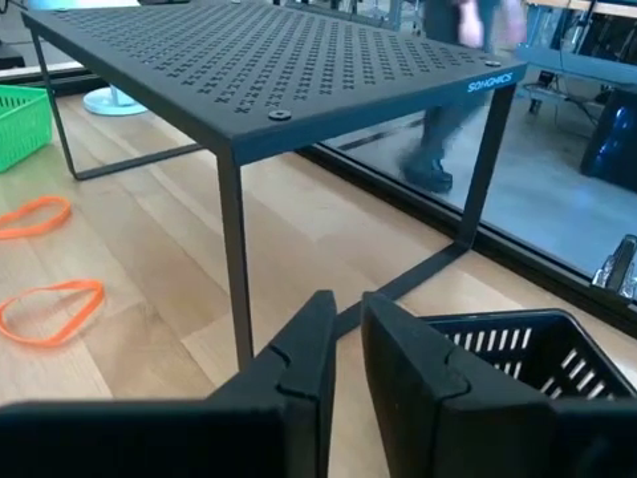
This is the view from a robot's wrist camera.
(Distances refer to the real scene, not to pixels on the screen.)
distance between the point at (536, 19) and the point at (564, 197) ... 120 centimetres.
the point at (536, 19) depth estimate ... 262 centimetres.
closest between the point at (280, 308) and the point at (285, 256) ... The point at (280, 308).
